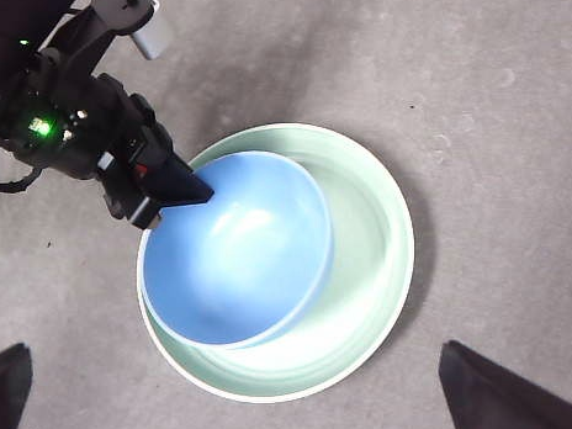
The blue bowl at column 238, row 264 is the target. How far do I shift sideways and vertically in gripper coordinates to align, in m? Right: 0.002 meters; down: 0.099 meters
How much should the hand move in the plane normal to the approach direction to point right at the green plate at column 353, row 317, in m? Right: 0.078 meters; down: 0.119 meters
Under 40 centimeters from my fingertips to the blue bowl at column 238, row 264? Yes
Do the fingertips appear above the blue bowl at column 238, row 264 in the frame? No
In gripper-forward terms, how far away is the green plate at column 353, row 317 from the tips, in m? Around 0.220 meters
